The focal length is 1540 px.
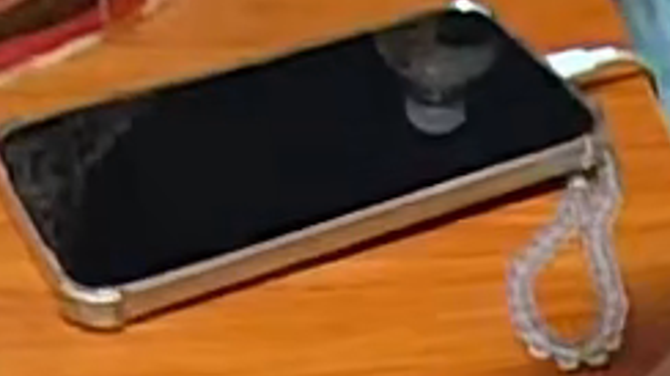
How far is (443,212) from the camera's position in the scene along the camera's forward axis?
0.435m

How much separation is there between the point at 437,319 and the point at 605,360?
45 millimetres

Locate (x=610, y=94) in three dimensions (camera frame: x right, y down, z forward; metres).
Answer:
(0.090, -0.030, 0.499)

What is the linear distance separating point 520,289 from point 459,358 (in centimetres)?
2.8

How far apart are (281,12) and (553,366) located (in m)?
0.187

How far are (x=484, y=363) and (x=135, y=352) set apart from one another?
0.089m

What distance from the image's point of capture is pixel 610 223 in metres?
0.440

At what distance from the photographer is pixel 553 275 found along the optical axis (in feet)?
1.388

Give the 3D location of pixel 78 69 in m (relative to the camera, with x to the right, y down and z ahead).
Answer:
(-0.083, -0.038, 0.496)

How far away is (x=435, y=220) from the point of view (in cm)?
43.6

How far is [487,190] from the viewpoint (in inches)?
17.28

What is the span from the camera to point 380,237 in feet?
1.399

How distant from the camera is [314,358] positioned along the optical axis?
0.398 metres

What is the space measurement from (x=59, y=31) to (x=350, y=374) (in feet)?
0.533

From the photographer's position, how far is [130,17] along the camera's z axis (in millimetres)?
506

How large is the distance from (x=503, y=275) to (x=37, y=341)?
12.5cm

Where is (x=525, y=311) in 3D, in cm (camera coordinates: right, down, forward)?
(5.1, 3.3, 41.0)

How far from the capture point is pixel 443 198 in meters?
0.431
